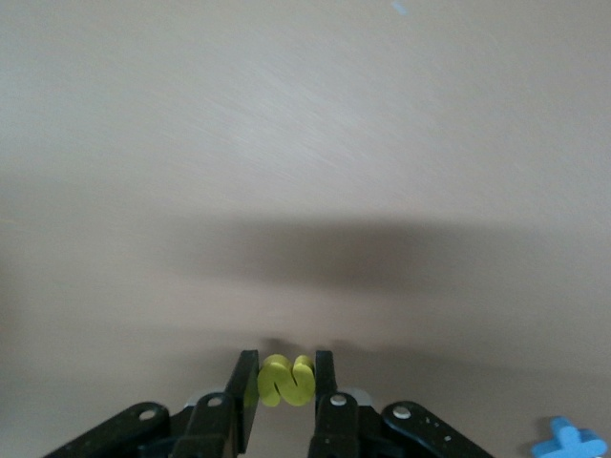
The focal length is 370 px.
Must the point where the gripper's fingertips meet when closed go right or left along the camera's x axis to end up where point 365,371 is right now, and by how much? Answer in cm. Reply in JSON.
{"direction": "right", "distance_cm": 3.8}

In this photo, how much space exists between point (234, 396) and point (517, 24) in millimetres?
183

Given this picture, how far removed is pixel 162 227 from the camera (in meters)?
0.176

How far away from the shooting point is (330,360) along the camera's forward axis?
0.150 m

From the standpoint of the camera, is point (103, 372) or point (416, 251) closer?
point (416, 251)

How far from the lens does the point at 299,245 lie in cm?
17.2

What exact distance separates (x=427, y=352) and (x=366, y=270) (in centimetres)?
4.9

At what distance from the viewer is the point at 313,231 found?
0.171 meters

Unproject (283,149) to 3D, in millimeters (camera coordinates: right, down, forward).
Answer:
(-11, -38, 167)

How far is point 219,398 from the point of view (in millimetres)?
119

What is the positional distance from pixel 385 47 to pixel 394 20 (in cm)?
1.1

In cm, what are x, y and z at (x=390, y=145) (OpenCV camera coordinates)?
(3.6, -3.9, 16.3)

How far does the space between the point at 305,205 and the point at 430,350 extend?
0.090 metres

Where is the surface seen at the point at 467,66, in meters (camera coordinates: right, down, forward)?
(0.067, -0.071, 0.156)

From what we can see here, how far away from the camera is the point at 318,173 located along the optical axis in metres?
0.167

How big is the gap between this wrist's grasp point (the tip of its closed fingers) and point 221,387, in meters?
0.041

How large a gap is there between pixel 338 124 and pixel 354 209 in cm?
3.8

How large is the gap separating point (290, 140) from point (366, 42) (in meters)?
0.053

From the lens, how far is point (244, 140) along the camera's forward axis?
167 millimetres

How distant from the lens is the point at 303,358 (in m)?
0.163

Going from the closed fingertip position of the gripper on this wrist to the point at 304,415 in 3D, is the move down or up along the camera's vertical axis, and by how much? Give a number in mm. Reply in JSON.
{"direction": "down", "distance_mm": 29}

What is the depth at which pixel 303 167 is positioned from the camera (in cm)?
16.7

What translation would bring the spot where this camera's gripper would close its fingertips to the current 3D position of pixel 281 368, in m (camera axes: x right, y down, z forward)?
(-0.001, -0.006, -0.012)

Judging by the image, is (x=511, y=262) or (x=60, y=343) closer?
(x=511, y=262)
